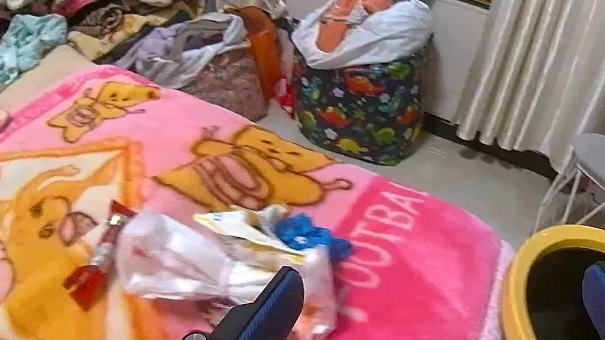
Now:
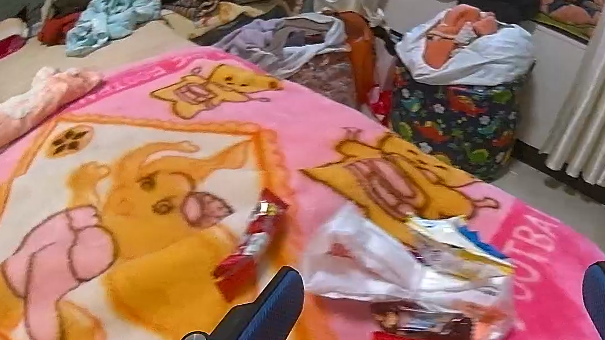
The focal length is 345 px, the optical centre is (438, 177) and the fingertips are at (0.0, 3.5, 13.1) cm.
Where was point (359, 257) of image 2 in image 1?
[156, 256]
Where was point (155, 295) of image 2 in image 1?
[37, 312]
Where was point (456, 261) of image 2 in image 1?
[249, 252]
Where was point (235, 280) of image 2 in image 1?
[86, 290]
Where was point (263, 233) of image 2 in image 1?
[108, 243]
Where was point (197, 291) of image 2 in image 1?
[63, 304]
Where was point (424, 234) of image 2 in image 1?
[213, 229]
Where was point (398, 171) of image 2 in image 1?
[243, 164]
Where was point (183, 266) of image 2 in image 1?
[53, 282]
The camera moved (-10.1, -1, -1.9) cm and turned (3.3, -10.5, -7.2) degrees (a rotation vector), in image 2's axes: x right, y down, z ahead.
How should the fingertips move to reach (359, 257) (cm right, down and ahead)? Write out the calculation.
In image 1: (156, 256)
Lens distortion: too large to triangulate
Depth by eye ≈ 20.5 cm
Right of the camera ≈ -4.9 cm
Down from the camera ≈ 4.9 cm
Offset = (right, down, depth) - fingertips = (-4.9, 4.9, 20.5) - (0.0, 3.5, 13.1) = (-4.9, 1.4, 7.4) cm
Is that point where the fingertips would close? no
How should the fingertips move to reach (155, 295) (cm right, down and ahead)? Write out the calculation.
In image 1: (37, 312)
Lens distortion: too large to triangulate
Depth by eye ≈ 17.5 cm
Right of the camera ≈ -20.6 cm
Down from the camera ≈ 8.5 cm
Offset = (right, down, depth) - fingertips = (-20.6, 8.5, 17.5) - (0.0, 3.5, 13.1) = (-20.6, 5.0, 4.4) cm
Is that point where the fingertips would close? no
